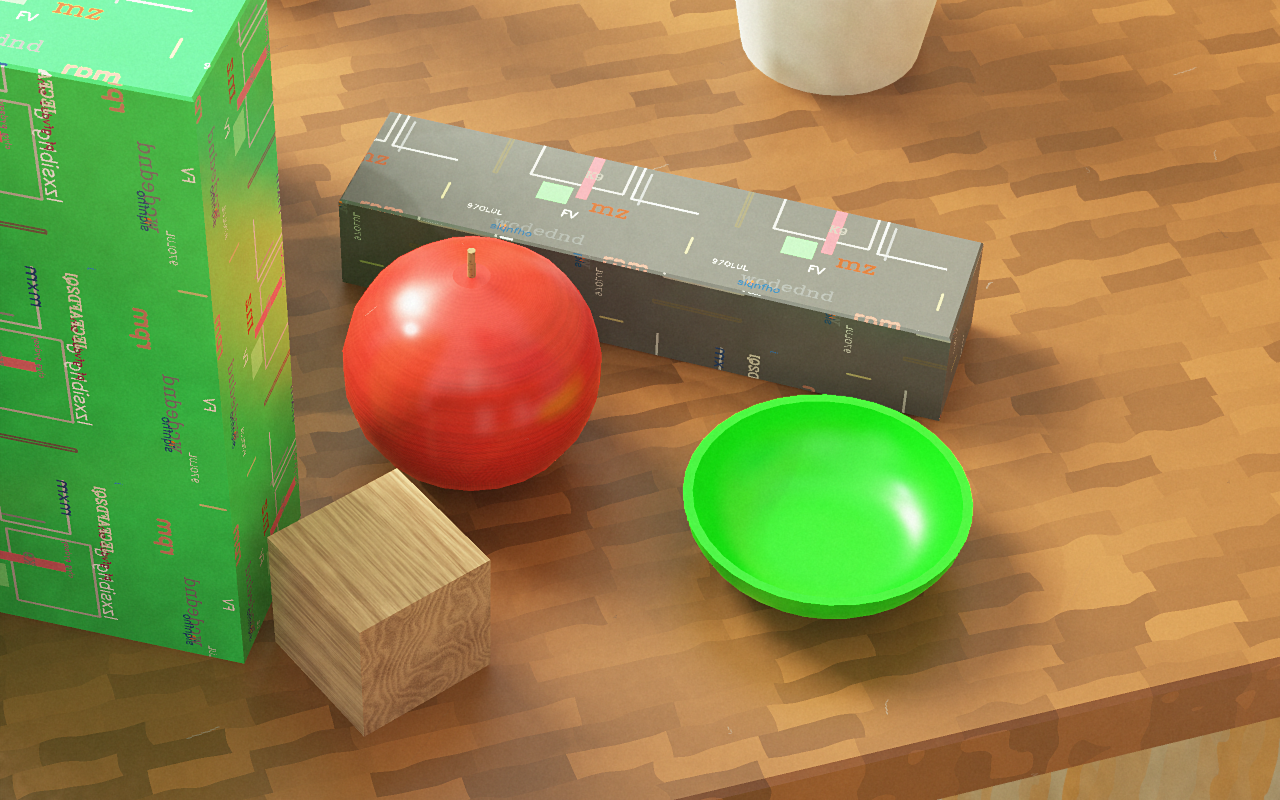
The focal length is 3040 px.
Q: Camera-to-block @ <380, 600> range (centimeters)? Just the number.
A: 86.4
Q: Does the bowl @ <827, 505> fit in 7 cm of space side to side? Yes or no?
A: no
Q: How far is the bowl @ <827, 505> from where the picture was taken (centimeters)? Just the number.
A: 95.5
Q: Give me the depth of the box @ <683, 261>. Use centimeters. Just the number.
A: 98.4
